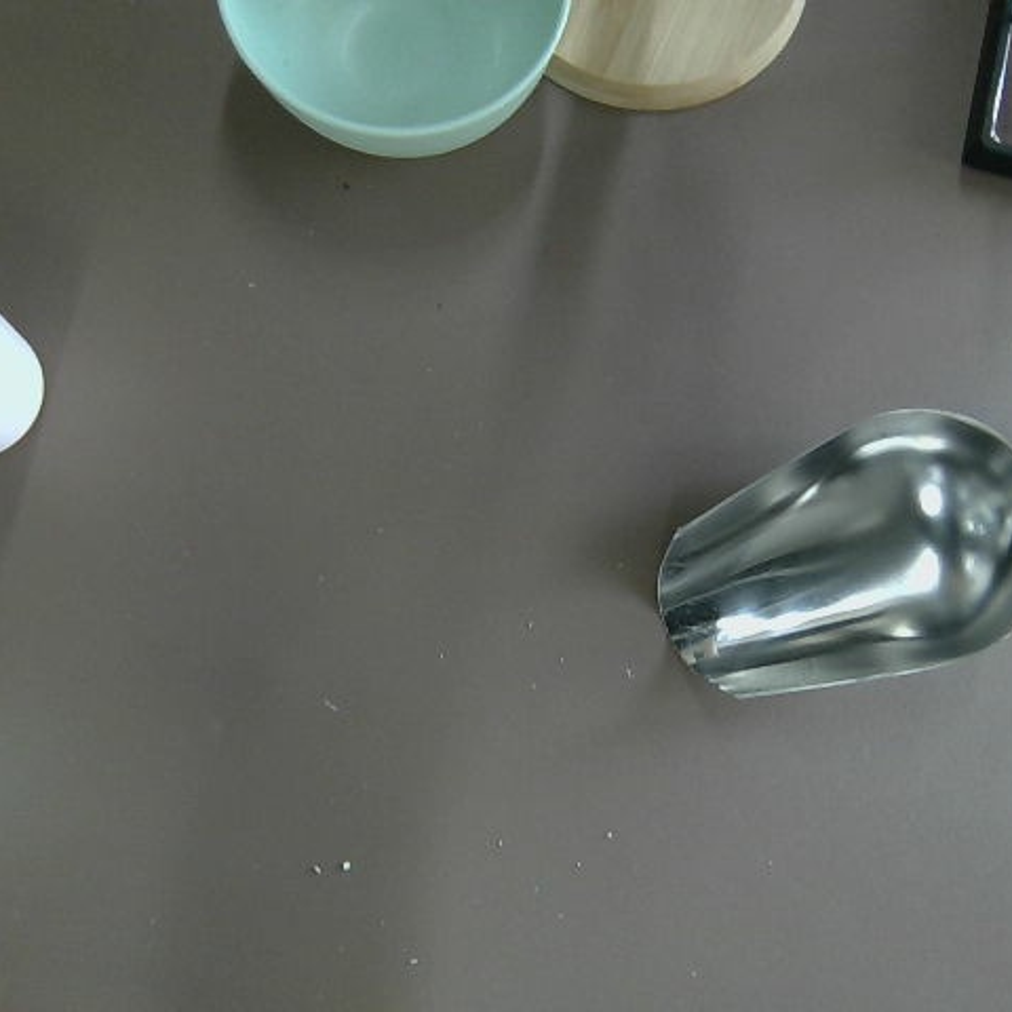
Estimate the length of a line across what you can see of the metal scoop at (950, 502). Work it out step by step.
Physical size ≈ 9.2 cm
Opposite edges: (920, 410), (997, 640)
Size in the image = √((997 − 920)² + (640 − 410)²) = 243 px
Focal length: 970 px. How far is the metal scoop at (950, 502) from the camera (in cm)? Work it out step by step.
Depth = focal length × physical size ÷ size in the image = 970 × 9.2 ÷ 243 = 36.7 cm
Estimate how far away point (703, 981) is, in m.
0.380
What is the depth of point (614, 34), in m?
0.422
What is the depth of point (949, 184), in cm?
43.6
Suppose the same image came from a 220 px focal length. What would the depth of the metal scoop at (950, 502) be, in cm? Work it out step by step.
Depth = focal length × physical size ÷ size in the image = 220 × 9.2 ÷ 243 = 8.3 cm
